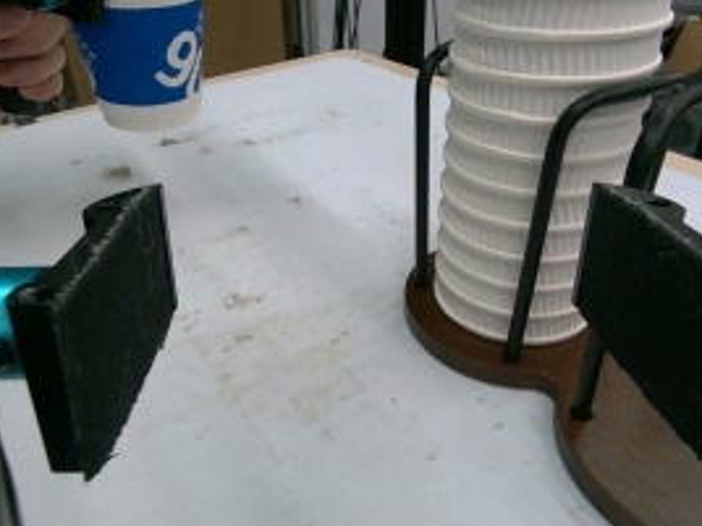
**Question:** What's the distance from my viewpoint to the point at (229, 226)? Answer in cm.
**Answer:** Maybe 37.6cm.

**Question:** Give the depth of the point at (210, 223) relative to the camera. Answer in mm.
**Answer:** Around 379mm.

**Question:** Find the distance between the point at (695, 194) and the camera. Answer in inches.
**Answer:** It's about 15.5in away.

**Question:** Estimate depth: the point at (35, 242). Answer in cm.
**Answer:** 36.5cm, roughly.

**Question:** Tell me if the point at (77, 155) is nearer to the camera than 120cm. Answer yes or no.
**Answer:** Yes.

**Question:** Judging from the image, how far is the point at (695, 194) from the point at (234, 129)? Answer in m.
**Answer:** My estimate is 0.372m.

